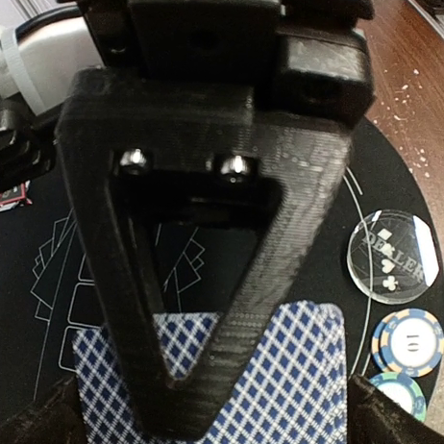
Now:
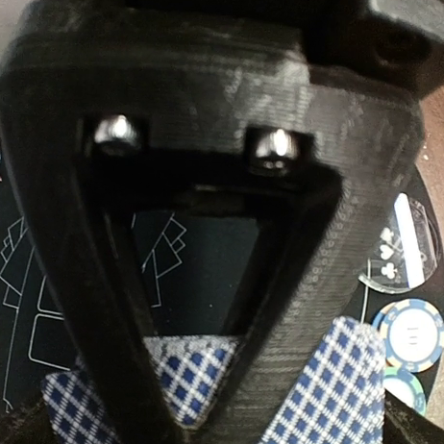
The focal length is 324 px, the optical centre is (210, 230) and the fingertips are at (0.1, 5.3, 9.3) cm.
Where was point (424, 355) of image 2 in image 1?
[423, 360]
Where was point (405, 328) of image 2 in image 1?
[405, 335]
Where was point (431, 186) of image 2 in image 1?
[432, 202]
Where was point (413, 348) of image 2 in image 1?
[413, 354]
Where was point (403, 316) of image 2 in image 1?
[403, 325]
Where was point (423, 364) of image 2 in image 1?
[422, 369]
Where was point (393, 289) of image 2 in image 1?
[394, 300]
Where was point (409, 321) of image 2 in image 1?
[409, 329]
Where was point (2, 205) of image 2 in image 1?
[33, 226]
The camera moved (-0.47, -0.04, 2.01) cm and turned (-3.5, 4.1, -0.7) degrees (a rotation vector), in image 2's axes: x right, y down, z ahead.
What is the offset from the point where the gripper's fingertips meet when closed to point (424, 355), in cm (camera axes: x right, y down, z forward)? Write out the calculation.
Same point in image 1: (423, 360)
Lens distortion: significant, but it mostly cancels in the depth
With the camera's turn undone = (423, 360) rotated by (3.5, -4.1, 0.7) degrees = (386, 335)
Shift in x = 386 - 424 = -38 px
Pixels from centre = 386 - 210 = 176 px
Depth = (focal length * move right - pixels from centre * move ahead) / shift = (324 * (-0.47) - 176 * 2.01) / (-38) = (-152.28 - 353.76) / (-38) = -506.04 / (-38) = 13.3 cm
Right of the camera ≈ 11.0 cm
Down from the camera ≈ 6.4 cm
From the fingertips = (right, down, depth) - fingertips = (11.0, 6.4, 13.3) - (0.1, 5.3, 9.3) = (10.9, 1.1, 4.0) cm
Would the fingertips close on that exact spot? no
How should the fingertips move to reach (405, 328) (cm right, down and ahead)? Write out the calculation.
Same point in image 1: (405, 335)
Lens distortion: significant, but it mostly cancels in the depth
With the camera's turn undone = (405, 335) rotated by (3.5, -4.1, 0.7) degrees = (371, 312)
Shift in x = 371 - 405 = -34 px
Pixels from centre = 371 - 210 = 161 px
Depth = (focal length * move right - pixels from centre * move ahead) / shift = (324 * (-0.47) - 161 * 2.01) / (-34) = (-152.28 - 323.61) / (-34) = -475.89 / (-34) = 14.0 cm
Right of the camera ≈ 9.9 cm
Down from the camera ≈ 5.0 cm
From the fingertips = (right, down, depth) - fingertips = (9.9, 5.0, 14.0) - (0.1, 5.3, 9.3) = (9.8, -0.3, 4.7) cm
Would the fingertips close on that exact spot? no
